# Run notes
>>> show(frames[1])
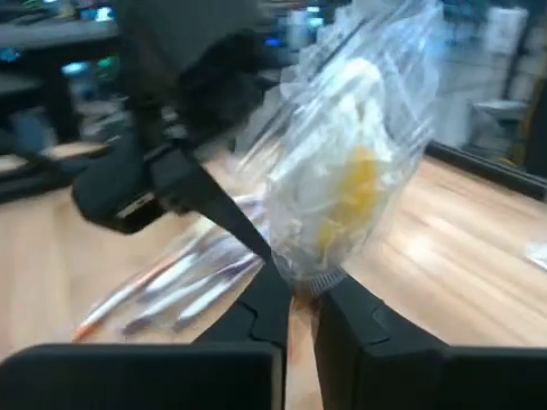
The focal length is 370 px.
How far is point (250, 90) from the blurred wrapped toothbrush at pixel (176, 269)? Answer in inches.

9.1 inches.

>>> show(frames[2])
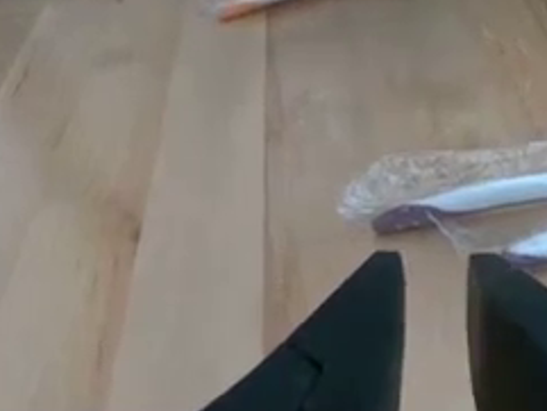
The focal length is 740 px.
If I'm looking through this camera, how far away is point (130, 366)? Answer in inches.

9.1 inches.

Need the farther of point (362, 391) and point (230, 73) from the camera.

Point (230, 73).

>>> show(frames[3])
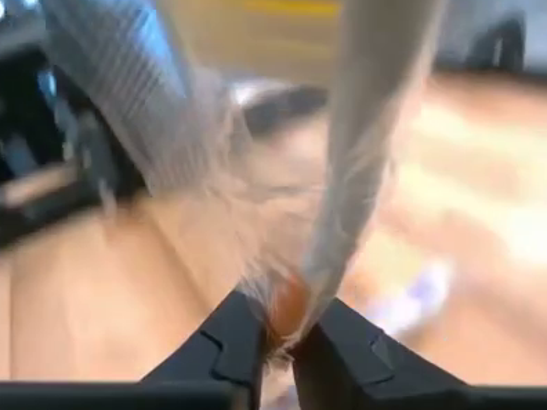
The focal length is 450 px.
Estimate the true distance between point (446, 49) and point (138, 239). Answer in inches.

17.1 inches.

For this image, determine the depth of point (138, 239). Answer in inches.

15.5 inches.

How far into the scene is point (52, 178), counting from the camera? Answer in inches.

21.6 inches.

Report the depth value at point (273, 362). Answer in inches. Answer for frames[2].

2.8 inches.

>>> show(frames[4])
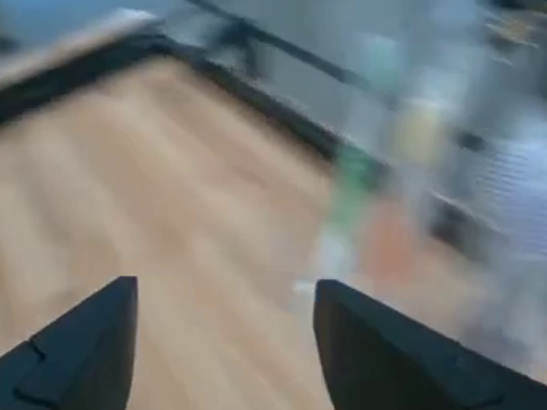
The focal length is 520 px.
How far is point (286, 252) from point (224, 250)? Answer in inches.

1.9 inches.

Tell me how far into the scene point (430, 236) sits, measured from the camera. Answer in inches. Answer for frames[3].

12.2 inches.

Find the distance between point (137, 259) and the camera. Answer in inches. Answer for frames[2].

10.4 inches.

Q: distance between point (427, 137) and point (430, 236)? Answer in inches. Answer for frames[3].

6.0 inches.

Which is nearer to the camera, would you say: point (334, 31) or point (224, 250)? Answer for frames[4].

Point (224, 250).

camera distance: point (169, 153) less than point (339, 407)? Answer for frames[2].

Nope.

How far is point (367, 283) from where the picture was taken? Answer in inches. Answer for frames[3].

11.3 inches.

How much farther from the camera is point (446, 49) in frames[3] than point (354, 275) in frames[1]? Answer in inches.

8.3 inches.

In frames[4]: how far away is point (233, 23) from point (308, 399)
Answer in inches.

18.2 inches.

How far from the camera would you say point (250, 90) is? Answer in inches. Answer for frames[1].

7.6 inches.

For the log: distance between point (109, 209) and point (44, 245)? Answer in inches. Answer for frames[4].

2.7 inches.

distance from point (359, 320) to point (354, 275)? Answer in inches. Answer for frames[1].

11.7 inches.

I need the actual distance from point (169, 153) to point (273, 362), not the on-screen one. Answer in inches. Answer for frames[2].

9.6 inches.

